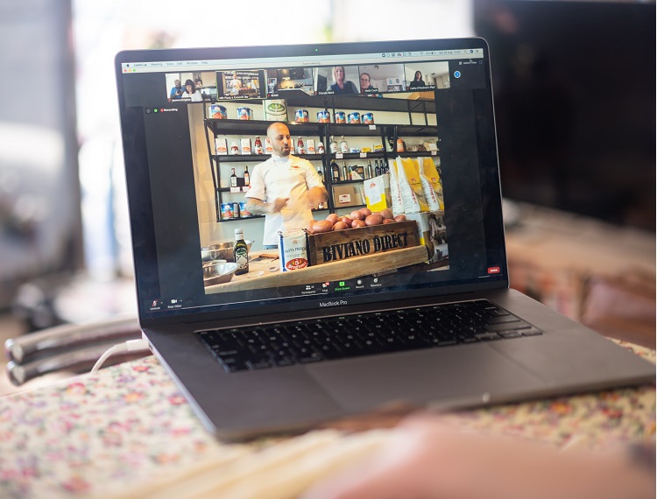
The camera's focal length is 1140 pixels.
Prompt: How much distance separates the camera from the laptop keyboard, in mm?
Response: 940 mm.

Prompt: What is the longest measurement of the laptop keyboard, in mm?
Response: 270 mm.

